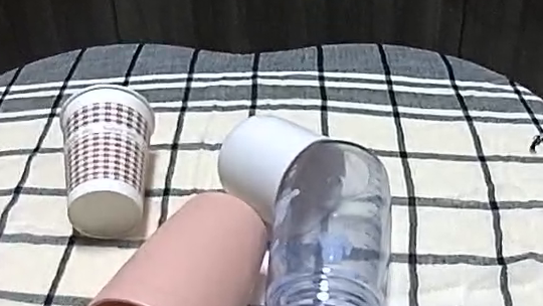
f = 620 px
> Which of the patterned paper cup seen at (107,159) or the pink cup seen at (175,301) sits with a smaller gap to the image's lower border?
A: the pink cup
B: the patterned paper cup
A
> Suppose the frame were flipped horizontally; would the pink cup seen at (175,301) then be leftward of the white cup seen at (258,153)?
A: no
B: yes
A
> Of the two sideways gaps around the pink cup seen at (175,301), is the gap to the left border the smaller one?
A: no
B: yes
B
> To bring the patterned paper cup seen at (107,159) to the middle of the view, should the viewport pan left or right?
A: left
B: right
A
